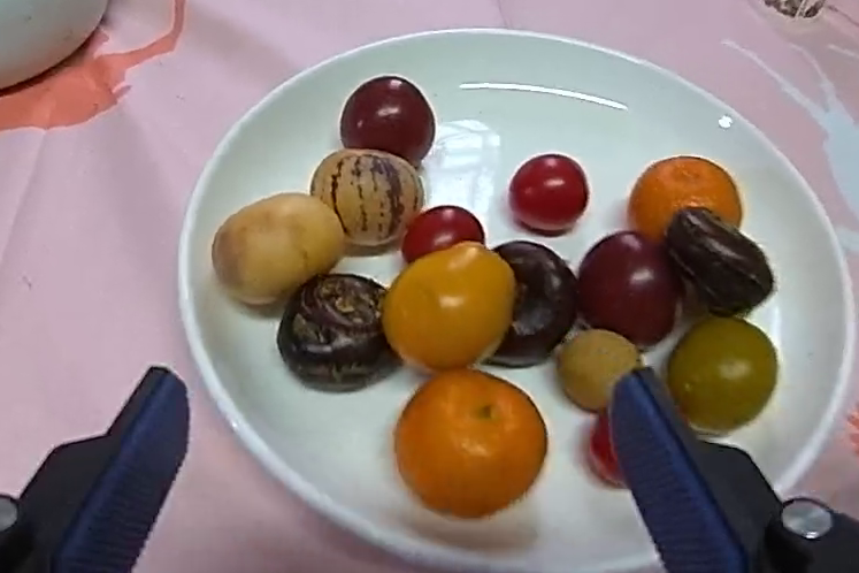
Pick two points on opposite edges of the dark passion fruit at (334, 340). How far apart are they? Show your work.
Real size ≈ 4.0 cm
Edge pixels: (323, 276), (344, 391)
Size in pixels = √((344 − 323)² + (391 − 276)²) = 117 px
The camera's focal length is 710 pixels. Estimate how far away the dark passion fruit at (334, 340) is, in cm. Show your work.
Depth = focal length × real size ÷ size in pixels = 710 × 4.0 ÷ 117 = 24.3 cm
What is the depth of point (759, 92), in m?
0.362
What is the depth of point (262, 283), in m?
0.224
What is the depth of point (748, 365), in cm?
20.2
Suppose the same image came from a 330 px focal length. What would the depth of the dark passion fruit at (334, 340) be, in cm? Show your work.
Depth = focal length × real size ÷ size in pixels = 330 × 4.0 ÷ 117 = 11.3 cm
